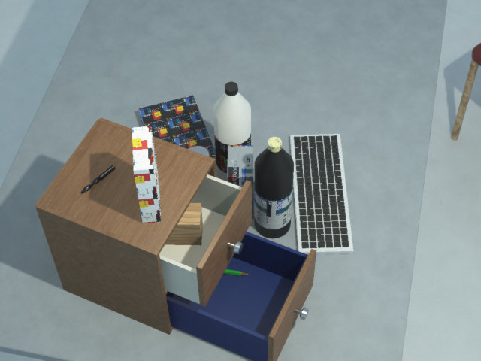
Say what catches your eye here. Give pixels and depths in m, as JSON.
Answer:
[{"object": "keyboard", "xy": [320, 195], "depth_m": 2.219}]

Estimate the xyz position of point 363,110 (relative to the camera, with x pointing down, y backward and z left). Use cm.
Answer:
(-18.7, -240.1, -32.7)

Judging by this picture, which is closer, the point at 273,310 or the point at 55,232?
the point at 55,232

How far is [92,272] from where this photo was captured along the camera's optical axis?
1.939 meters

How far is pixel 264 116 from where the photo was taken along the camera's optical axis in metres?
2.393

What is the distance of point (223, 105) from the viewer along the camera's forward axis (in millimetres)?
2062

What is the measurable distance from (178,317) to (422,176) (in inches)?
28.88

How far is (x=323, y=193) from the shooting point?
2218 millimetres

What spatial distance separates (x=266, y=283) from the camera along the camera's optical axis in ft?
6.802

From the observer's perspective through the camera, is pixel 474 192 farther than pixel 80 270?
Yes

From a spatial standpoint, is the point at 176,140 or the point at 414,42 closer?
the point at 176,140

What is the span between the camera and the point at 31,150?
2333mm

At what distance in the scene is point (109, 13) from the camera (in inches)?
103.78

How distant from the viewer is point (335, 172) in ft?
7.404

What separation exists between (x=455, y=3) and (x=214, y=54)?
1767 millimetres

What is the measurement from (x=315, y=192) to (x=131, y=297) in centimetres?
54.7

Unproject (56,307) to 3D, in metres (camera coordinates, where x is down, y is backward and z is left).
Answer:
(0.290, -2.057, 0.419)

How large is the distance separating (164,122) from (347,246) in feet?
1.916
